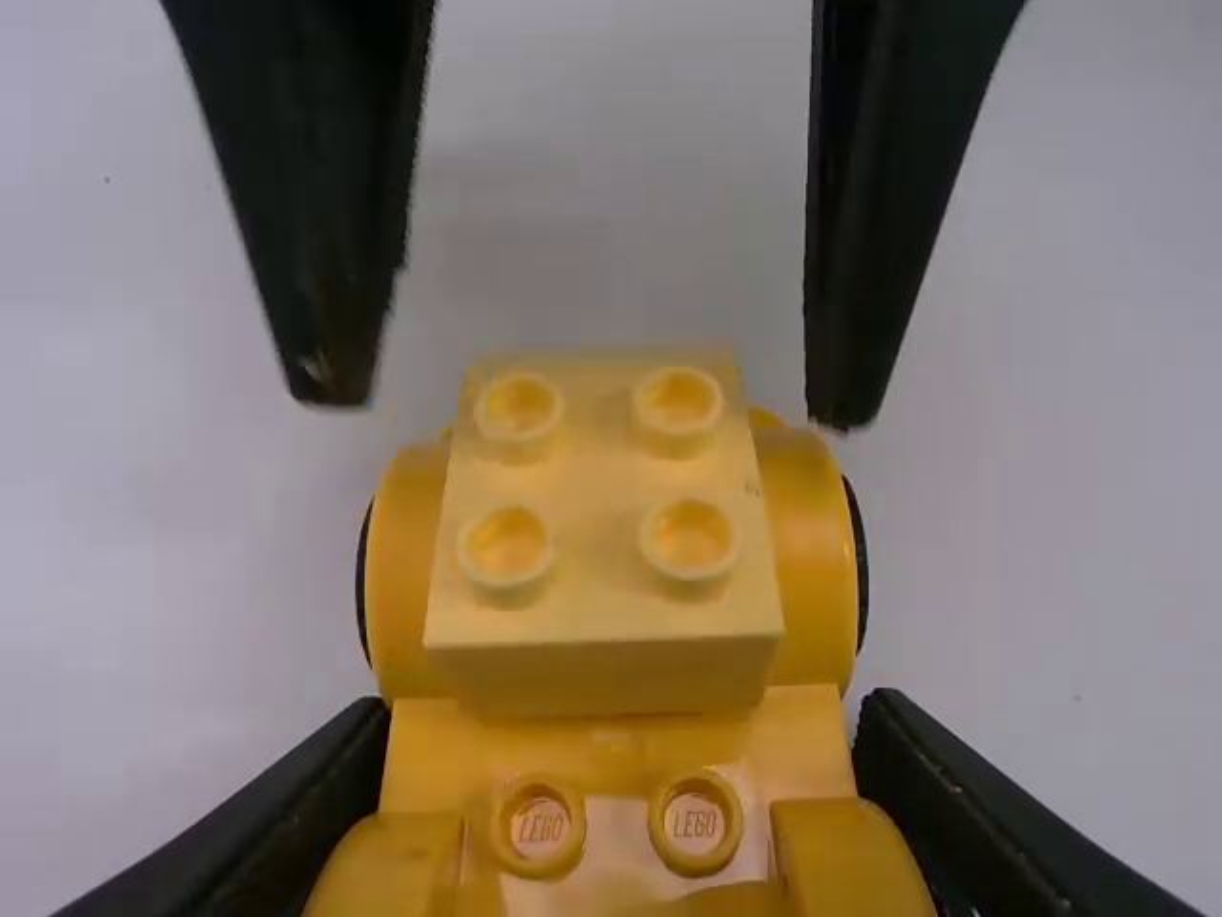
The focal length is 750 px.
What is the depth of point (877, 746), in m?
0.087
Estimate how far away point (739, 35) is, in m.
0.204
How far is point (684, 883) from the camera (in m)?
0.073
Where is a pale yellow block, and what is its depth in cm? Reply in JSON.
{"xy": [602, 518], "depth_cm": 7.5}
